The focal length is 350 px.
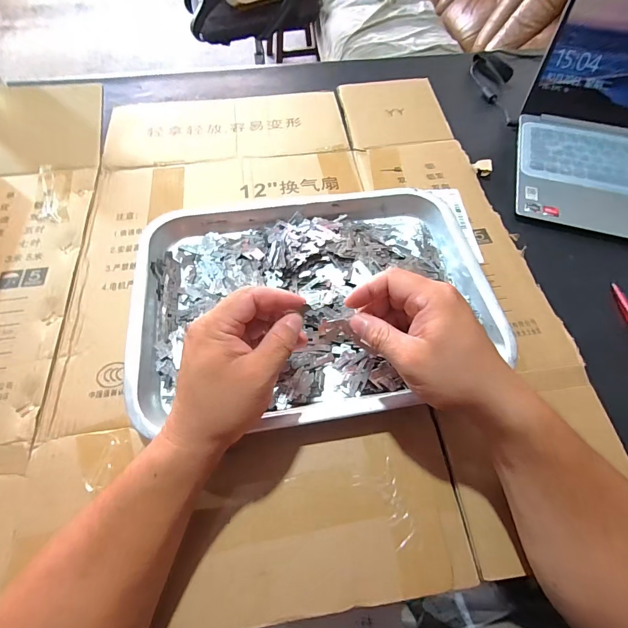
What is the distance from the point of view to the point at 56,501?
292 millimetres

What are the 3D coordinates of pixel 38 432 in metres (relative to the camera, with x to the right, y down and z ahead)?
(-0.251, 0.108, 0.320)

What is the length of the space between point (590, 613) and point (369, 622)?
0.19m

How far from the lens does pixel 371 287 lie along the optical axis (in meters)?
0.28

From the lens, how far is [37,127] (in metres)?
0.53

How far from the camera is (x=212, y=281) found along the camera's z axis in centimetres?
39.1

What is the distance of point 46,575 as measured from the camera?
8.30 inches

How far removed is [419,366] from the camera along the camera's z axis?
24.1cm

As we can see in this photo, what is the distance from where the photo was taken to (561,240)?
45.5 cm

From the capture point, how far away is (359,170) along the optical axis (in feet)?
1.65

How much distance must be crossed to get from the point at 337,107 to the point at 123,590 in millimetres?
643

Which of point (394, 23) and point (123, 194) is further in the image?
point (394, 23)

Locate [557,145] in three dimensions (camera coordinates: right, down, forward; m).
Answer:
(0.362, -0.251, 0.522)

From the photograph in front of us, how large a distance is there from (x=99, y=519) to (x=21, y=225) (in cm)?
40.4

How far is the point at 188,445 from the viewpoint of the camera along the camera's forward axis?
0.23m

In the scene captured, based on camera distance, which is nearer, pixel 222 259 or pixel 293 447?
pixel 293 447

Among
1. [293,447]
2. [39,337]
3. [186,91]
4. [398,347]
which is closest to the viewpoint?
[398,347]

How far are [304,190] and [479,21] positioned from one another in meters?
1.64

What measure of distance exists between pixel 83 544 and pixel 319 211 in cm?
38.0

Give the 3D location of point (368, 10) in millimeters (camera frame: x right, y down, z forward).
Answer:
(254, -1405, 1624)

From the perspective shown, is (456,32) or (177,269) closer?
(177,269)

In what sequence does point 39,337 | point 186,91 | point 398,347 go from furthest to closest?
point 186,91, point 39,337, point 398,347

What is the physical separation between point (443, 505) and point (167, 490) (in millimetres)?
221
